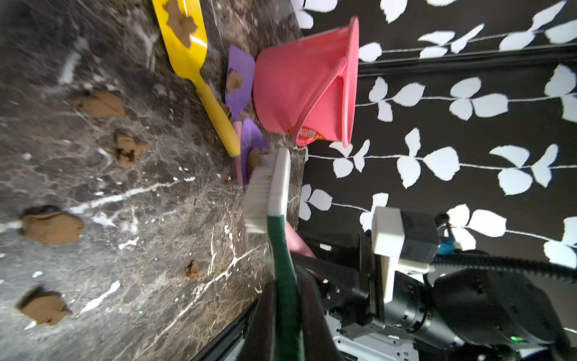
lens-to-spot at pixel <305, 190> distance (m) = 0.852
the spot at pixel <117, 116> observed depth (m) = 0.181
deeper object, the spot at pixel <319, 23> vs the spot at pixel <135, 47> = spot at pixel <319, 23>
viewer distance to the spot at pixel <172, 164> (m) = 0.239
